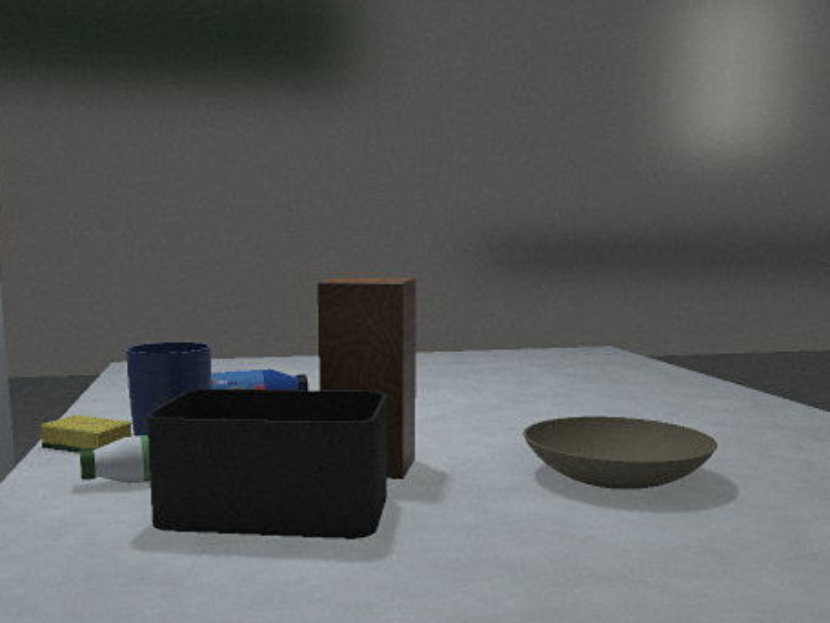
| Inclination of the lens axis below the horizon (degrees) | 6° |
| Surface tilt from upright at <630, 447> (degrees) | 53° |
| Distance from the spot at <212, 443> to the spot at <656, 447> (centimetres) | 46 centimetres |
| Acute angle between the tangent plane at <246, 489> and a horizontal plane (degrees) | 90° |
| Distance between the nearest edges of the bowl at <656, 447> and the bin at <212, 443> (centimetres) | 14 centimetres |
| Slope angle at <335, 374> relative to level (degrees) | 90° |
